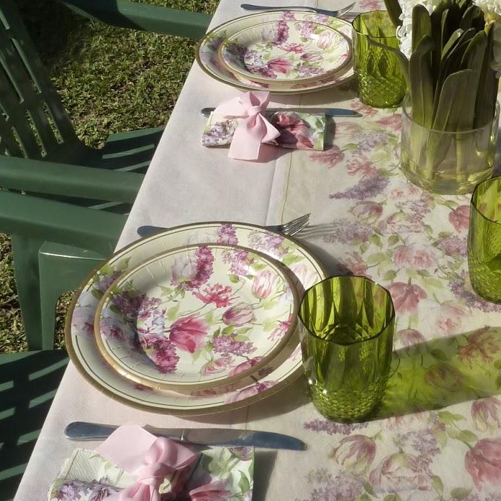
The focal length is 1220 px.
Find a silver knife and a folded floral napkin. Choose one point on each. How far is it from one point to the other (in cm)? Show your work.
Silver knife: pixel (195, 435), depth ~ 103.9 cm
Folded floral napkin: pixel (151, 488), depth ~ 95.8 cm
Offset in the image plane ~ 3.2 cm
Depth offset = 103.9 - 95.8 = 8.1 cm
Total distance = sqrt(offset in the image plane**2 + depth offset**2) = sqrt(3.2**2 + 8.1**2) = 8.7 cm
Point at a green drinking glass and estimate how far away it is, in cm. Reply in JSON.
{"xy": [347, 345], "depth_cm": 99.4}
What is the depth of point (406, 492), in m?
1.002
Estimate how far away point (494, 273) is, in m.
1.174
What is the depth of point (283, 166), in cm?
136.4
